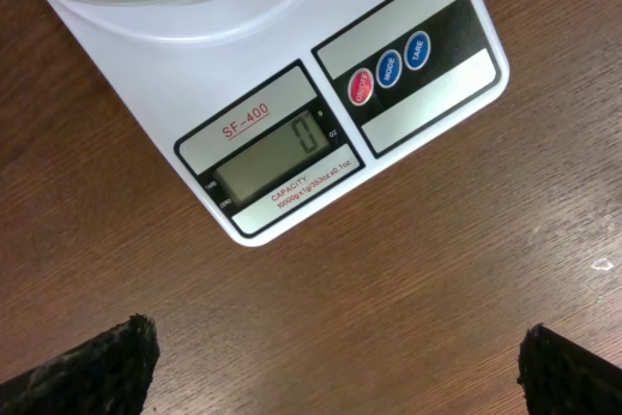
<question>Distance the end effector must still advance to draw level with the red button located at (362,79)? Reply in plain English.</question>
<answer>10.7 cm or so.</answer>
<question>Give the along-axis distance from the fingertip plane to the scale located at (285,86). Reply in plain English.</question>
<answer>Around 10.3 cm forward.</answer>
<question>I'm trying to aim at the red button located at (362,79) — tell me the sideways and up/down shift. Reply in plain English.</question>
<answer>Jog 0.8 cm to the right and 4.7 cm up.</answer>
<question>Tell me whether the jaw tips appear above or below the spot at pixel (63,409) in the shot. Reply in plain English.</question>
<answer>In the shot, the jaw tips are above the spot at pixel (63,409).</answer>
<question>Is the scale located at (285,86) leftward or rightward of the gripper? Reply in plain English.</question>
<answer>The answer is left.</answer>
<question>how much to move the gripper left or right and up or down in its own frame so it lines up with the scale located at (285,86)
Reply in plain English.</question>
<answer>To line the gripper up with the scale located at (285,86) in its own frame, it should move 2.5 cm to the left and 4.5 cm up.</answer>
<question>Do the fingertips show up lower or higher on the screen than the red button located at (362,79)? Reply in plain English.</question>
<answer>The fingertips are lower in the frame.</answer>
